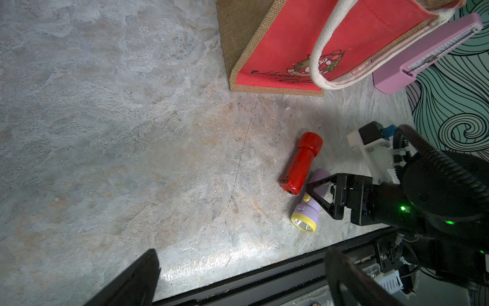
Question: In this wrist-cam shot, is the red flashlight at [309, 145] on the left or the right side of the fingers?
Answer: right

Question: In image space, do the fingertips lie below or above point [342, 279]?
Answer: above

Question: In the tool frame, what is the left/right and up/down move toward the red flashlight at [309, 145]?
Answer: 134 mm right; 47 mm down

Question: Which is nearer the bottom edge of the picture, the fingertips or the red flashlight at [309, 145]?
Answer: the fingertips

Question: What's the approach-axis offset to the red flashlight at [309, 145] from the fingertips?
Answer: 244 mm

